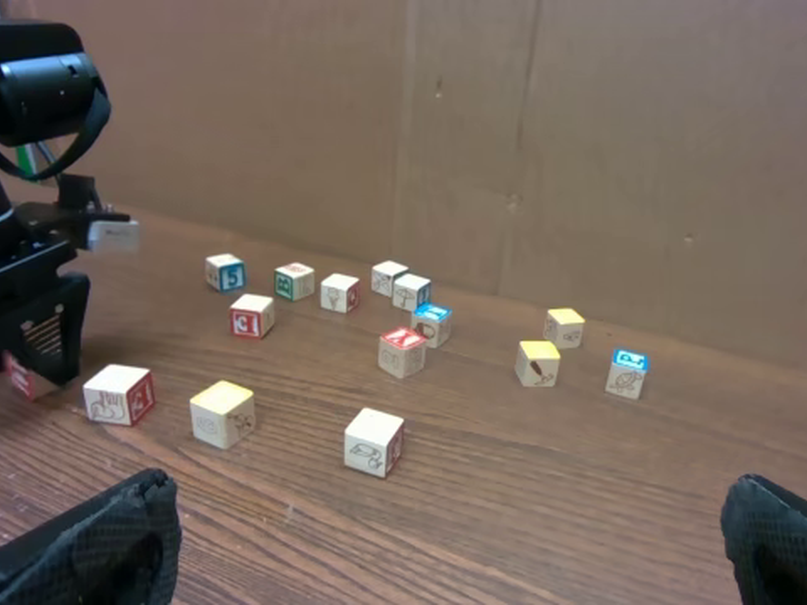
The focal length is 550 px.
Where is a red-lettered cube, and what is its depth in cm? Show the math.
Position in the image: (254, 308)
Edges: (253, 294), (253, 338)
Apparent span = 338 - 294 = 44 px
Physical span ~ 4.0 cm
Depth = focal length * physical span / apparent span = 550 * 4.0 / 44 = 50.0 cm
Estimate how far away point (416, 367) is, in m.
0.480
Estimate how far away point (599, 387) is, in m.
0.494
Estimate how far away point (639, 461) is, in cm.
40.5
